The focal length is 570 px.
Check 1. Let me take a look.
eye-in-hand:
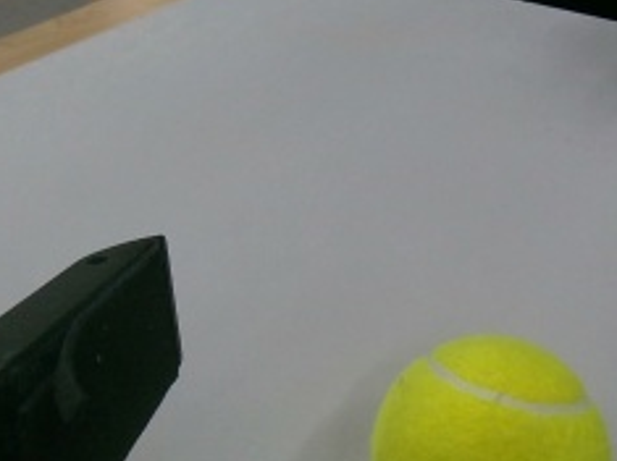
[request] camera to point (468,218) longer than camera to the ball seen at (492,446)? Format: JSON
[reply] {"estimate": true}
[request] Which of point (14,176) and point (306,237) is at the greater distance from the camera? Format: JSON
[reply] {"estimate": "point (14,176)"}
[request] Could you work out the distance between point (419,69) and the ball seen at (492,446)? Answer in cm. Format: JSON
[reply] {"estimate_cm": 31.6}
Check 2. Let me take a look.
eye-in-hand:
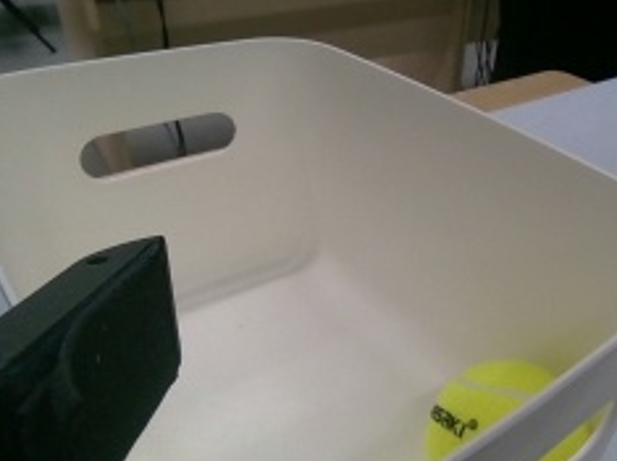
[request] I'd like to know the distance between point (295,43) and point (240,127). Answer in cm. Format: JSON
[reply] {"estimate_cm": 5.7}
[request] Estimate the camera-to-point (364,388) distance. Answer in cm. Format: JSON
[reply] {"estimate_cm": 30.3}
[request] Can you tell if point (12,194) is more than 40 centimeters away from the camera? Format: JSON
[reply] {"estimate": false}
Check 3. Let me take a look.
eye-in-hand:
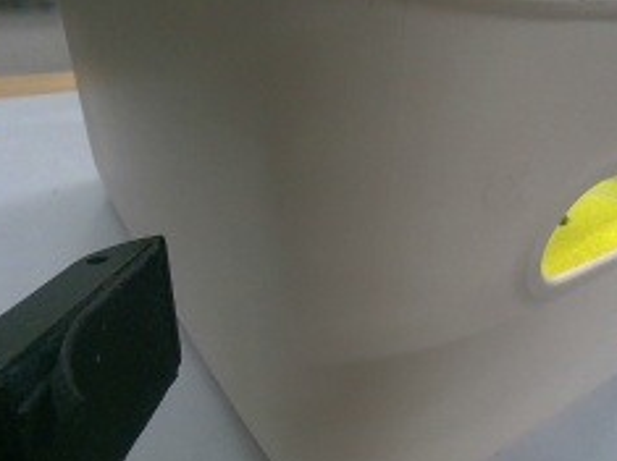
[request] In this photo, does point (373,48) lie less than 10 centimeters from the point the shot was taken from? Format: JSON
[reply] {"estimate": true}
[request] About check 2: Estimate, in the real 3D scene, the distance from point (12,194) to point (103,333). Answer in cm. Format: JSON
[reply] {"estimate_cm": 23.7}
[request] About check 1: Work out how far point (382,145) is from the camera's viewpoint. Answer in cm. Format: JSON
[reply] {"estimate_cm": 33.5}
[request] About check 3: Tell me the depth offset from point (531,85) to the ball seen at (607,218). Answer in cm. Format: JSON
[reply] {"estimate_cm": 10.0}
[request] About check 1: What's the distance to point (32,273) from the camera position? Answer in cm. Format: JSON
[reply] {"estimate_cm": 28.2}
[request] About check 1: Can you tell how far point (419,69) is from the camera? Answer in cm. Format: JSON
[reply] {"estimate_cm": 39.8}
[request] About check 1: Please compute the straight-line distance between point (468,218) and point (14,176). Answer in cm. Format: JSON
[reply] {"estimate_cm": 24.8}
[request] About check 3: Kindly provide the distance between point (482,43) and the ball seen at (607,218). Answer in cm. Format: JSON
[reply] {"estimate_cm": 13.4}
